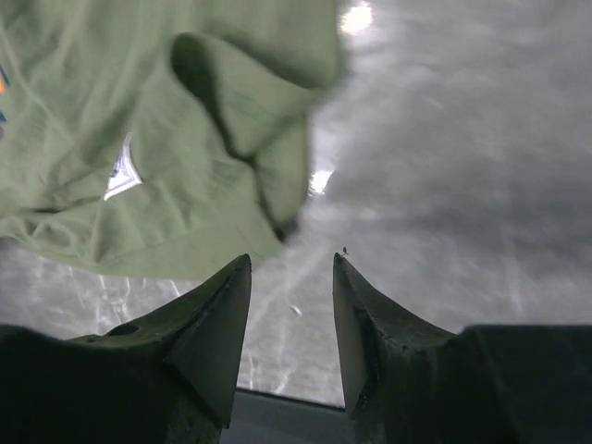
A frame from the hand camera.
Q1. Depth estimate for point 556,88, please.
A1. Approximately 12.6 cm.

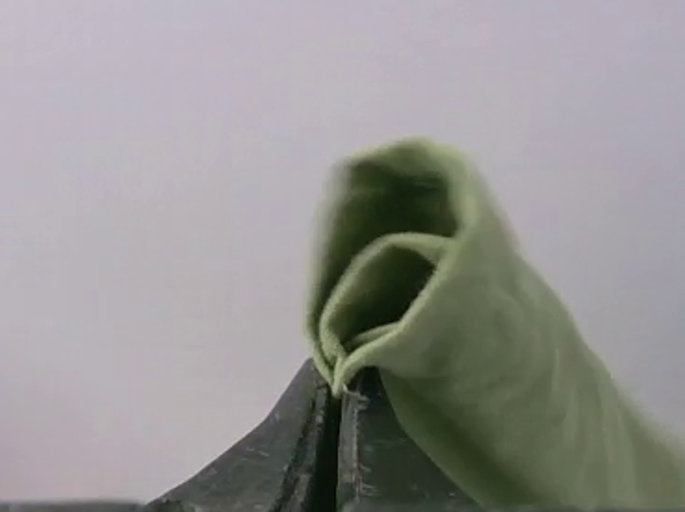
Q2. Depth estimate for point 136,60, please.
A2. Approximately 48.4 cm.

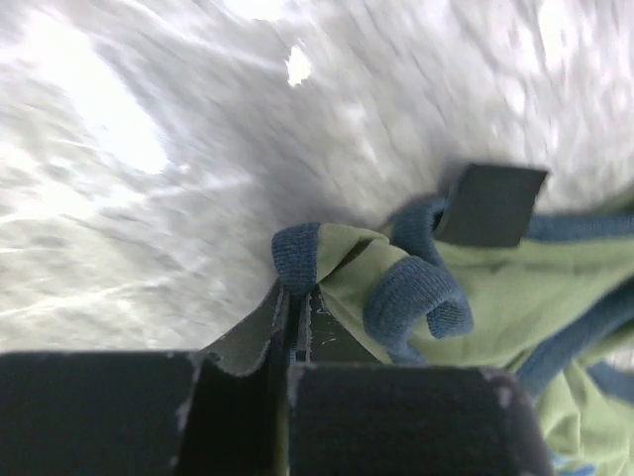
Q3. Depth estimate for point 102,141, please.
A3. Approximately 13.1 cm.

